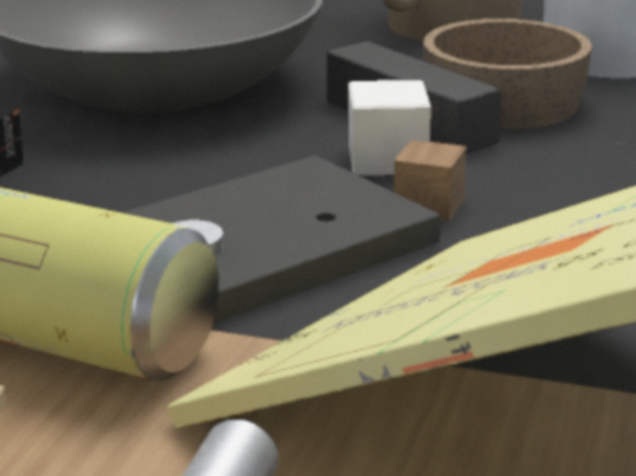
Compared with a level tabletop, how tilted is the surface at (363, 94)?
1°

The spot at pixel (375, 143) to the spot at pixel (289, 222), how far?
3.4 inches

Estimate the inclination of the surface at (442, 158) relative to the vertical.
89°

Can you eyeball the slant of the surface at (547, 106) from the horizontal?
78°

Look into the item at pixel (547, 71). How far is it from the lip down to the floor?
1.2 inches

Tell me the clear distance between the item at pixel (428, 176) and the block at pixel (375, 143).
0.7 inches

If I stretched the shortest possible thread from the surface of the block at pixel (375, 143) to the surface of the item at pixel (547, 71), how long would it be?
1.4 inches

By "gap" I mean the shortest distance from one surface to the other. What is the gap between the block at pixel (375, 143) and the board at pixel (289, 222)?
0.6 inches

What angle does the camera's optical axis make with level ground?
25°

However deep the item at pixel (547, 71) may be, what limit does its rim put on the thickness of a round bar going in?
3.0 inches

